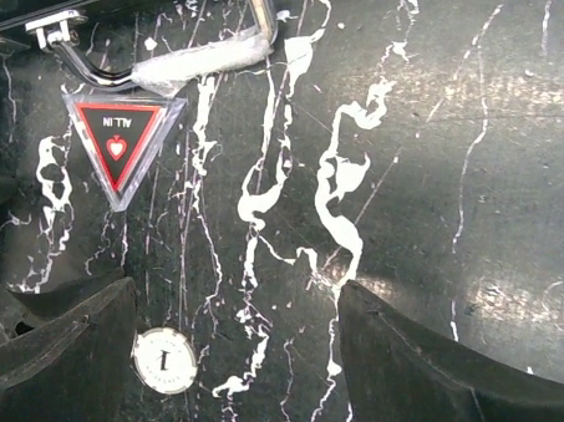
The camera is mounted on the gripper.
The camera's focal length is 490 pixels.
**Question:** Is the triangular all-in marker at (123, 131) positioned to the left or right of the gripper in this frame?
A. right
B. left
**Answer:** B

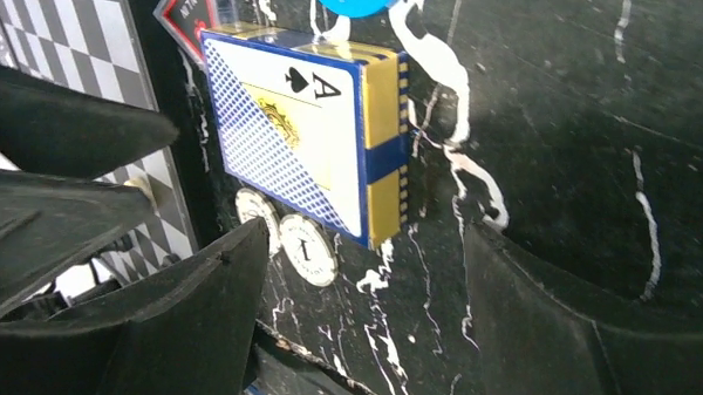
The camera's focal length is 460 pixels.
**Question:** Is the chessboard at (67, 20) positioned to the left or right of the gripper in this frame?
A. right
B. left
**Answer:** B

